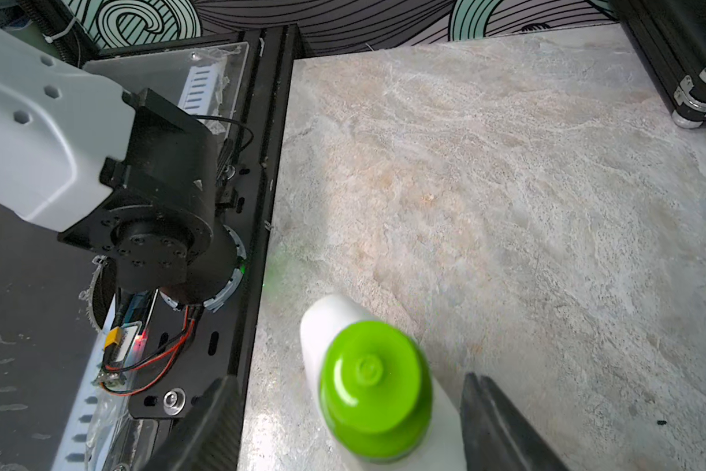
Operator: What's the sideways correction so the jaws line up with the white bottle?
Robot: 0.4 inches right
